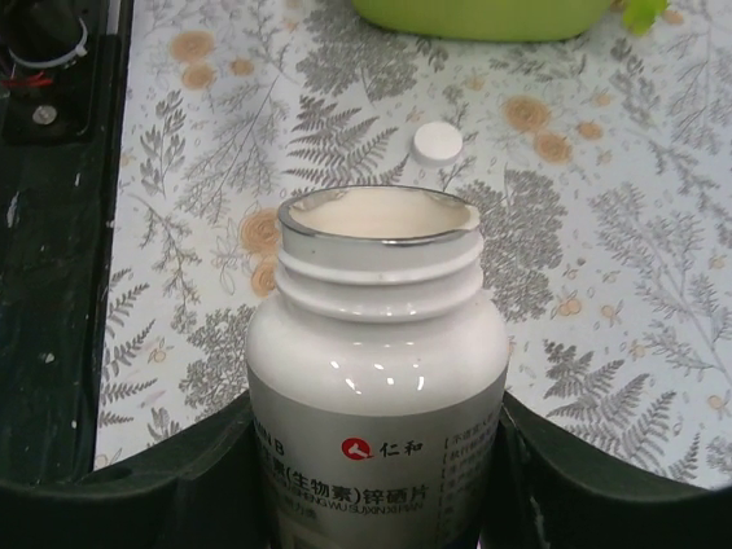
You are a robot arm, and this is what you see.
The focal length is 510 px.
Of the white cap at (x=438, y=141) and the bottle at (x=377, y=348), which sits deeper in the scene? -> The white cap.
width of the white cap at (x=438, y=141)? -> 4.0 centimeters.
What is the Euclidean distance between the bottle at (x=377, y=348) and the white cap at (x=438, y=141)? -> 35.8 centimeters.
